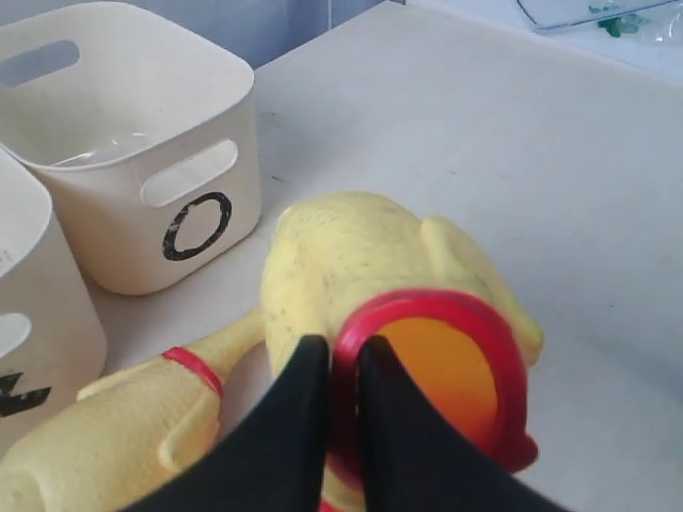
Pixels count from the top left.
Input: Could you estimate how far the point at (171, 409) is from the camera? Don't use digits.
Output: thirty-one centimetres
Input: How much farther from the viewer is the point at (132, 193) than the point at (339, 297)? Don't use digits.
Output: twenty-two centimetres
Input: In terms of distance to the camera, which is greater: the point at (628, 370) or the point at (644, 488)?
Output: the point at (628, 370)
Input: Identify whichever of the point at (241, 395) and the point at (266, 78) lies farther from the camera.
Output: the point at (266, 78)
Input: Measure the straight-line distance from the point at (266, 78) to the point at (241, 395). Don't use digits.
Output: forty-seven centimetres
